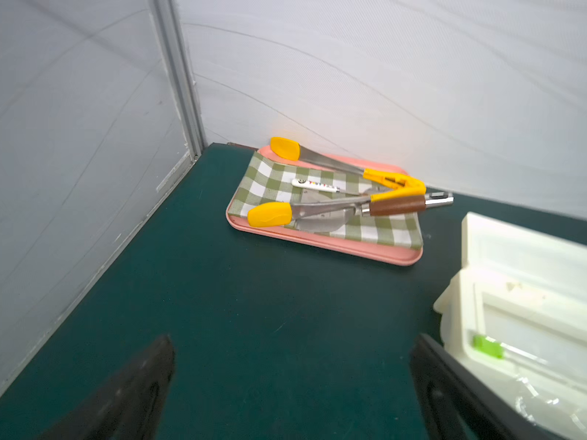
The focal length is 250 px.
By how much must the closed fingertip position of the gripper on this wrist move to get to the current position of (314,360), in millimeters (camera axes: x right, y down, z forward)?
(23, 97, 180)

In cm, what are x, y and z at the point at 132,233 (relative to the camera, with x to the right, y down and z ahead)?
(-27.5, 2.0, 42.2)

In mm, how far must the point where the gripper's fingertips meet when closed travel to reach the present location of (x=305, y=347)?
208

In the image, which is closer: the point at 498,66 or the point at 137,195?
the point at 498,66

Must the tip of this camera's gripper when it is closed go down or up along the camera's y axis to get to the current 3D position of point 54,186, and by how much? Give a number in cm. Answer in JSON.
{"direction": "up", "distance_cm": 8.5}

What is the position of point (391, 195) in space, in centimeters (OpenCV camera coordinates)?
(15.3, -3.6, 38.5)

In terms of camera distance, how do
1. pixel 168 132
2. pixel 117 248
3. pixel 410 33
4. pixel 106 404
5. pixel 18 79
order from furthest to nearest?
1. pixel 168 132
2. pixel 117 248
3. pixel 410 33
4. pixel 18 79
5. pixel 106 404

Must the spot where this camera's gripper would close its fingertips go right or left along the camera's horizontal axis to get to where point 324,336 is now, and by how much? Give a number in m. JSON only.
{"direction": "right", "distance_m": 0.036}

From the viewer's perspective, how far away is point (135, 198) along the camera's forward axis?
417mm

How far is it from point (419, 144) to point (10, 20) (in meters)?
0.531

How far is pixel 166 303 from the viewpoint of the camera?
0.314m

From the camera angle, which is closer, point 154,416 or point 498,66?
point 154,416

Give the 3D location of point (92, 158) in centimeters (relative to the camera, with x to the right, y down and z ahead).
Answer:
(-26.6, -7.7, 32.3)

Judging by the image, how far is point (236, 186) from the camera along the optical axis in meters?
0.463

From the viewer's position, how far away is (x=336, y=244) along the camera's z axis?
1.206ft

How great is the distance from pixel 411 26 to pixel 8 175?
1.638ft

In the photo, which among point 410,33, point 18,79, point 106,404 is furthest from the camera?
point 410,33

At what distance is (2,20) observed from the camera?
8.57 inches

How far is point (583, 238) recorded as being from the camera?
41.5 cm

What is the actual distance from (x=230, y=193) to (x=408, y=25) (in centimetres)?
36.0

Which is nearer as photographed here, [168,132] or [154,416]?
[154,416]

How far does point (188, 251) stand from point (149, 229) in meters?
0.082

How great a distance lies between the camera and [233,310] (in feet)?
1.018

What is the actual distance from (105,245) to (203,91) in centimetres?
30.4

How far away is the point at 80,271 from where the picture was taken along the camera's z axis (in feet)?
1.128

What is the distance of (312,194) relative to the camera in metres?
0.436

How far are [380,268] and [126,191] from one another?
0.409m
